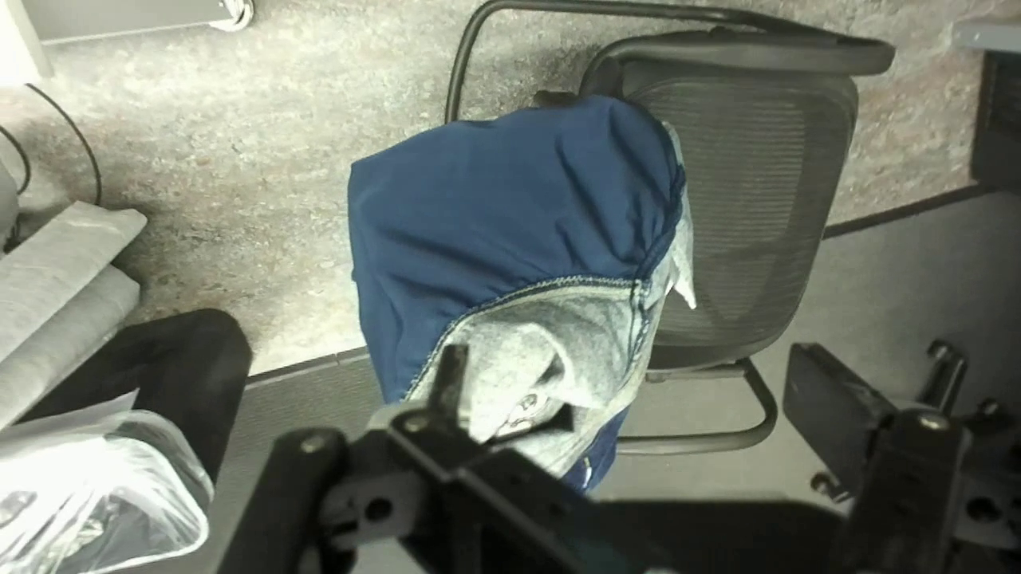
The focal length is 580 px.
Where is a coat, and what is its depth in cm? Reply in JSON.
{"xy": [510, 198], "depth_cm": 35.2}
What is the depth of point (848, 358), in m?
1.713
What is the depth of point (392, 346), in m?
0.383
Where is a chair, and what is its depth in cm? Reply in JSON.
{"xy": [738, 215], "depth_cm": 97.7}
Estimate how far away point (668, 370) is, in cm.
103.7
